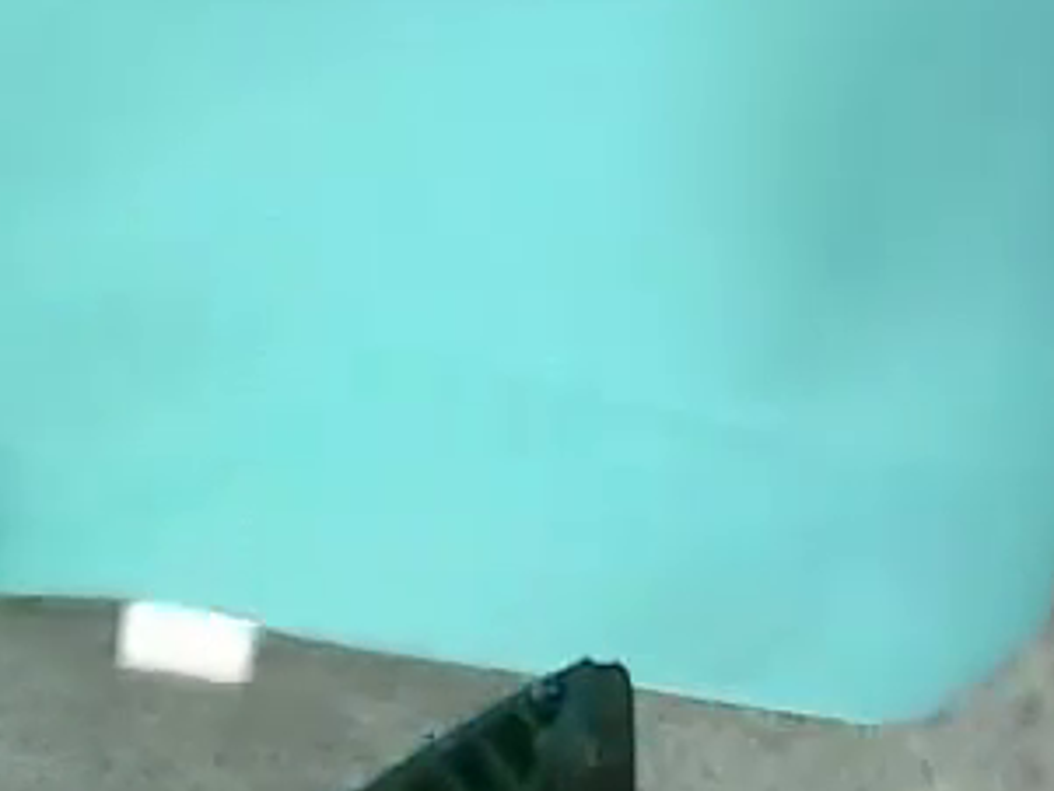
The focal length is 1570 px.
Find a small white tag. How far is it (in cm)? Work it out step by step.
Position in the image: (159, 635)
Edge pixels: (121, 632), (252, 653)
Apparent size = sqrt((252 - 121)**2 + (653 - 632)**2) = 133 px
Physical size ~ 1.6 cm
Depth = focal length * physical size / apparent size = 1570 * 1.6 / 133 = 18.9 cm
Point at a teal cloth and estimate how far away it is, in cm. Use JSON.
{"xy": [523, 145], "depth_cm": 16.7}
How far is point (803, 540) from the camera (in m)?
0.194
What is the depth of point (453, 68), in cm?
16.2
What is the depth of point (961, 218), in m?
0.173
